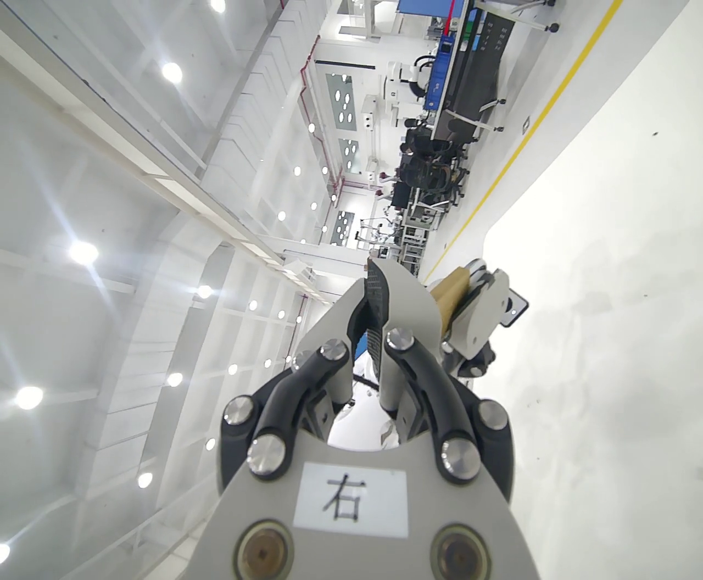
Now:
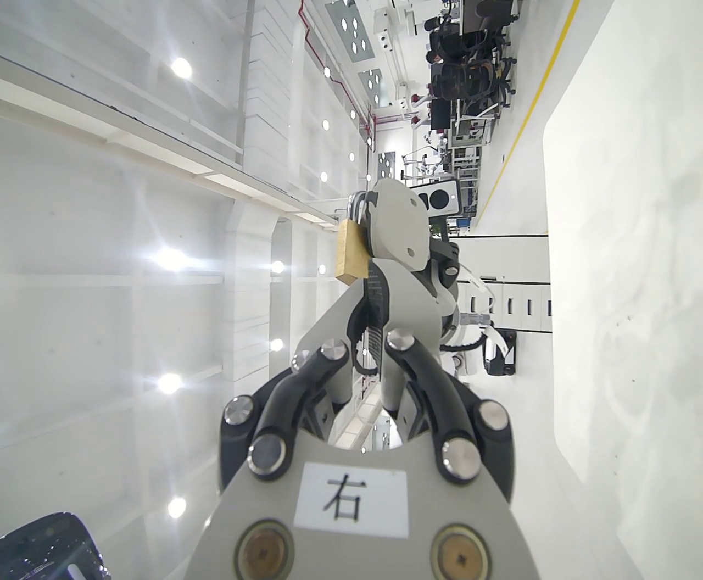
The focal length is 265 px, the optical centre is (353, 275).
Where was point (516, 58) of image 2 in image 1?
[469, 170]
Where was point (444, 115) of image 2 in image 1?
[404, 197]
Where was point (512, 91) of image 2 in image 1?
[461, 195]
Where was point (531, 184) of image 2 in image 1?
hidden
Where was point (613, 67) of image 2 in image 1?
[553, 203]
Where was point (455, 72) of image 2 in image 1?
[420, 166]
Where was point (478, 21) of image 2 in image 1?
[447, 133]
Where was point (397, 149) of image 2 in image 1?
[357, 212]
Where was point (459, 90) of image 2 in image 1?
[421, 181]
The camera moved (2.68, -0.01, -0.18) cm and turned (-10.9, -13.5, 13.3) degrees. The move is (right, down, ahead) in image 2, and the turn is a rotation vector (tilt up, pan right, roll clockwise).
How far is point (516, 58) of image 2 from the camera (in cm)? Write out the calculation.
Match in image 1: (469, 170)
Lens distortion: too large to triangulate
Depth by eye ≈ 296.1 cm
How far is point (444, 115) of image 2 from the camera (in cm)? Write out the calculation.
Match in image 1: (404, 197)
Lens distortion: small
Without the rotation = (404, 197) rotated by (10.9, 13.5, -13.3) degrees = (451, 111)
Shift in x = 451 - 444 = 7 px, too small to triangulate
Depth by eye ≈ 404.9 cm
